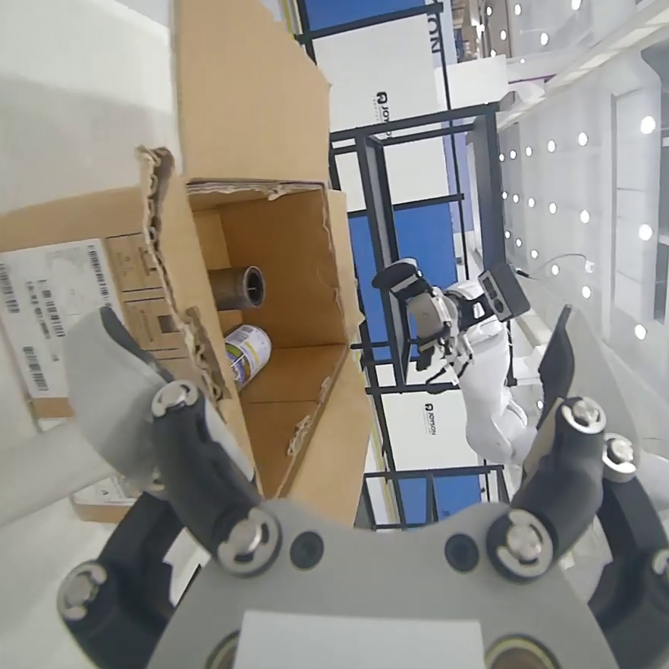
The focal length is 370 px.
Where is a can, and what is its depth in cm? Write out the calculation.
Location: (246, 345)
Opposite edges: (241, 325), (256, 373)
Apparent size = √((256 - 241)² + (373 - 325)²) = 50 px
Physical size ≈ 6.2 cm
Distance = focal length · physical size / apparent size = 370 · 6.2 / 50 = 45.9 cm
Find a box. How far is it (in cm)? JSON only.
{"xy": [257, 120], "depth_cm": 25.4}
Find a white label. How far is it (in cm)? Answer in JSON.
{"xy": [284, 651], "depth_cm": 4.5}
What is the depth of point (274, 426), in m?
0.36
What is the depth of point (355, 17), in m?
2.72
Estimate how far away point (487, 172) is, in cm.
98.1
